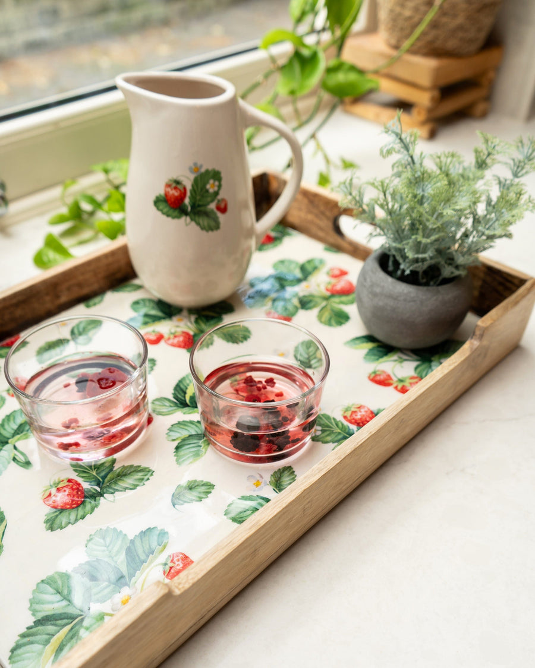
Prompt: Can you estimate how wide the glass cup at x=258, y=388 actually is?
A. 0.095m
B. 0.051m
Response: A

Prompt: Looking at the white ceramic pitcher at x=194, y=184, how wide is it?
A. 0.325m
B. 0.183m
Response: B

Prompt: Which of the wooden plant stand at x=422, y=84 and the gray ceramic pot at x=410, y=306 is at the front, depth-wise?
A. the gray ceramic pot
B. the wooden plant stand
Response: A

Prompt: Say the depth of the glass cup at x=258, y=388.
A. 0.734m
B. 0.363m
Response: A

